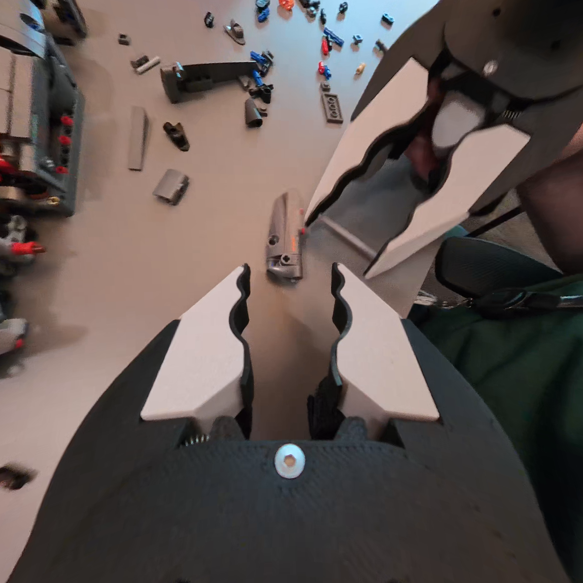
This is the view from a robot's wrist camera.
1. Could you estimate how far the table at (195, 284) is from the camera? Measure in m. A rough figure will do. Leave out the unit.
0.16
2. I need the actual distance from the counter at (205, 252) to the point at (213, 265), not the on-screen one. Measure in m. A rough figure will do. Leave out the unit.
0.01
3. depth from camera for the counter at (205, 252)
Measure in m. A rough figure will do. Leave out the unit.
0.17
